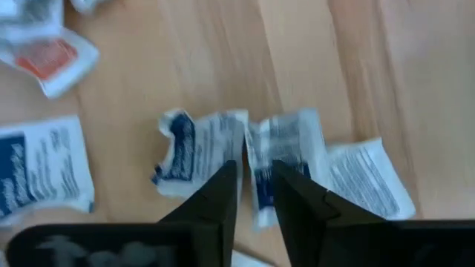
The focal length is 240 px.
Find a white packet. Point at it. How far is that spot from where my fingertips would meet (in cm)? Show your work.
Where the fingertips would meet: at (259, 171), depth ≈ 10.9 cm
White packet: at (45, 174), depth ≈ 10.6 cm
Forward = object depth - fingertip depth = 10.6 - 10.9 = -0.3 cm
Right of the fingertips ≈ -9.5 cm
Down from the fingertips ≈ 0.1 cm
Distance = sqrt(forward^2 + right^2 + down^2) = sqrt((-0.3)^2 + (-9.5)^2 + 0.1^2) = 9.5 cm
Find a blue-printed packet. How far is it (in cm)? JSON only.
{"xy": [284, 138], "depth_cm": 10.7}
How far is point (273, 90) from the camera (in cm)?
11.1
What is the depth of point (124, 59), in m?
0.106
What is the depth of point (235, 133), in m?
0.106
